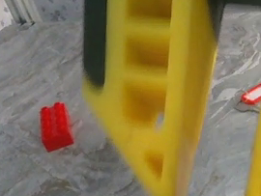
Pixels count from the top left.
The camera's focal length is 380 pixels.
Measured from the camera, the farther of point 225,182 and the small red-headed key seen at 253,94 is the small red-headed key seen at 253,94.
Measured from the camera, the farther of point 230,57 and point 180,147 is point 230,57.
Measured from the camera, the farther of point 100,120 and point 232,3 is point 232,3.
